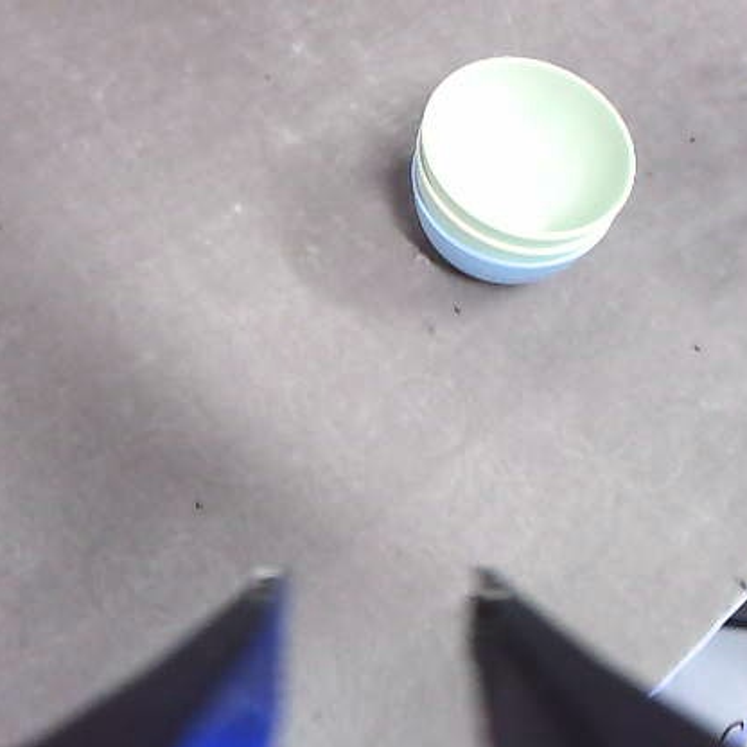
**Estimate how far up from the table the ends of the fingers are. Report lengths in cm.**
34.2 centimetres

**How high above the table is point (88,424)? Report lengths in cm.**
0.0 centimetres

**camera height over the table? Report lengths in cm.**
47.4 centimetres

